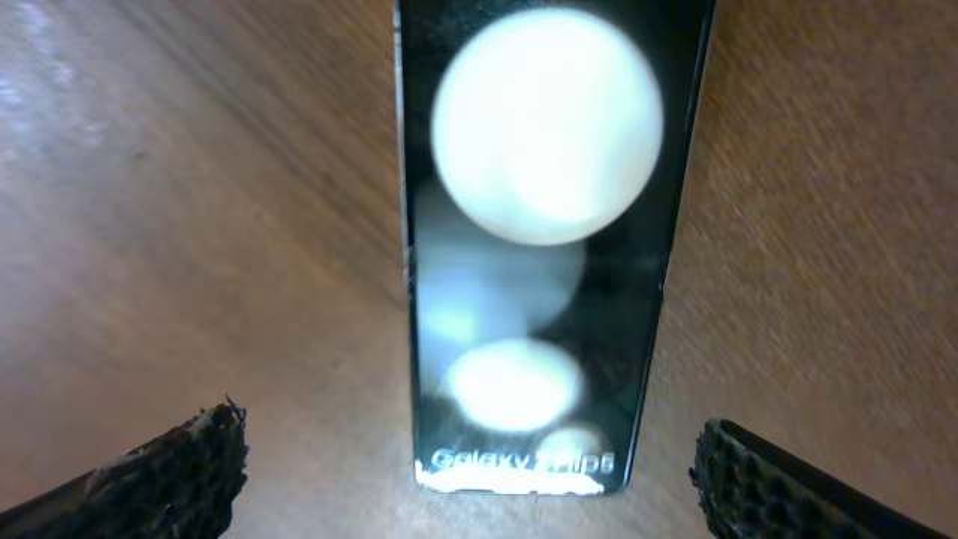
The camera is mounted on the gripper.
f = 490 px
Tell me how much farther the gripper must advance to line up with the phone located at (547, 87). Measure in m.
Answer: 0.054 metres.
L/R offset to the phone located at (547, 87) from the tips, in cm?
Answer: Right: 1.7 centimetres.
